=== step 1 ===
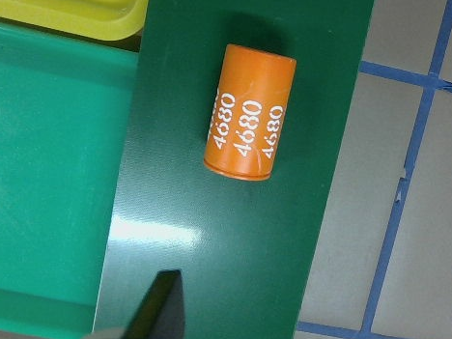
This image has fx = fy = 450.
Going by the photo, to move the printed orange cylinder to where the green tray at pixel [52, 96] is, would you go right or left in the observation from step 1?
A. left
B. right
A. left
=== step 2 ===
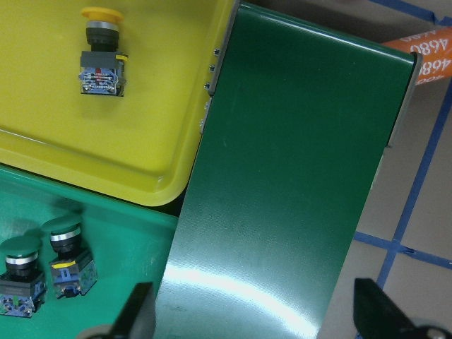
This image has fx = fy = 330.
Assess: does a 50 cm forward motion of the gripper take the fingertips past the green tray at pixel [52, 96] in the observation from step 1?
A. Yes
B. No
A. Yes
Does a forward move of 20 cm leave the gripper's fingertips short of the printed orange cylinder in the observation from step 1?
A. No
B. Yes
A. No
